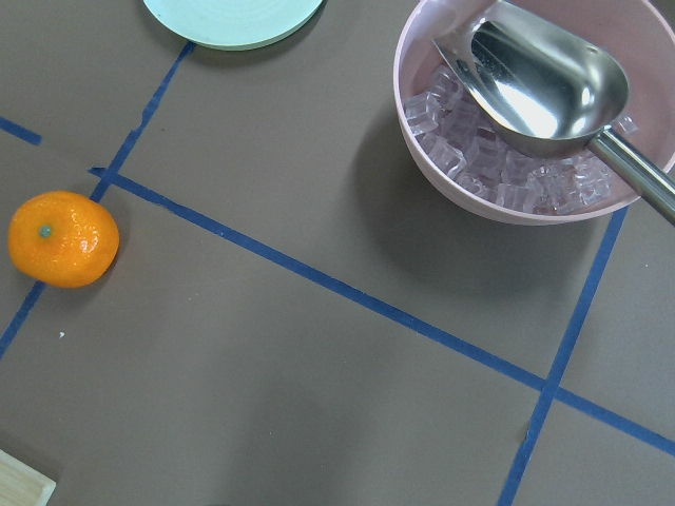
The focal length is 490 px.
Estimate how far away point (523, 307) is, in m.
0.388
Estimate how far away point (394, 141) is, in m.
0.420
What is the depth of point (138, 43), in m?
0.444
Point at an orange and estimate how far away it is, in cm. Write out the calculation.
Position in the image: (62, 238)
Edges: (41, 282), (84, 196)
Size in the image = sqrt((84 - 41)^2 + (282 - 196)^2) = 96 px
Physical size ≈ 7.1 cm
Distance from the camera = focal length * physical size / size in the image = 490 * 7.1 / 96 = 36.2 cm
